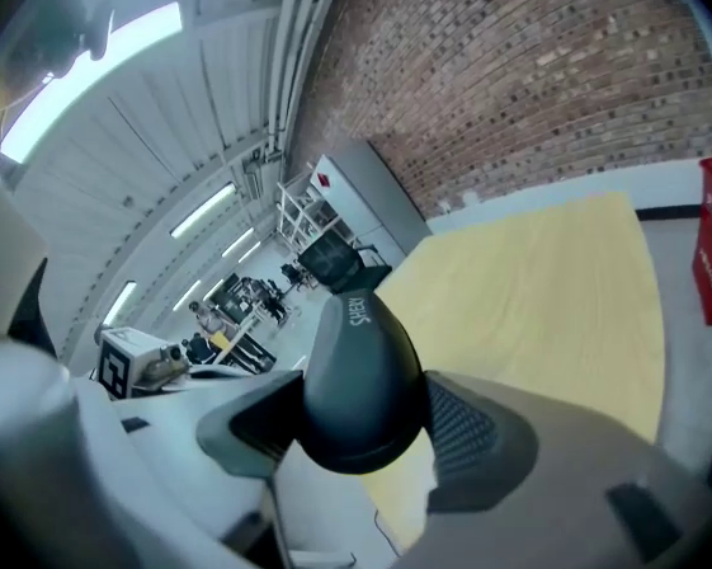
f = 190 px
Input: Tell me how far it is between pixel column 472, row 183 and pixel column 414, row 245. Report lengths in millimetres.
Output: roughly 836 mm
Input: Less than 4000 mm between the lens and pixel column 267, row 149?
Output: yes
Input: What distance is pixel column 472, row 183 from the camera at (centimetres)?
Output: Looks like 135.0 cm.
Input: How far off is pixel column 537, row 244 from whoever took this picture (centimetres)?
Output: Maybe 26.5 cm.
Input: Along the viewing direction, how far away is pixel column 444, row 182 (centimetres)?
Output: Pixel column 444, row 182 sits about 153.8 cm away.
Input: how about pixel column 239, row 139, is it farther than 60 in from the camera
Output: yes
